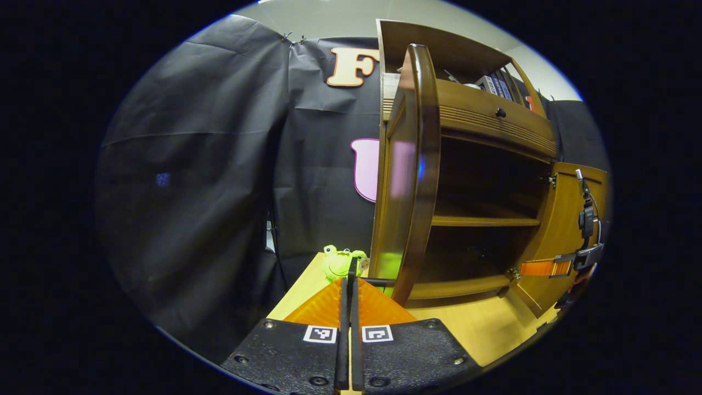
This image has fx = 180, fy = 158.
> Tell me the distance from the camera to the point at (377,305).
Its depth is about 9.2 cm.
> Say which is more distant from the camera: the point at (355,75) or the point at (338,285).
It's the point at (355,75).
> From the camera's point of view, is the point at (333,312) or the point at (457,181) farther away?
It's the point at (457,181).
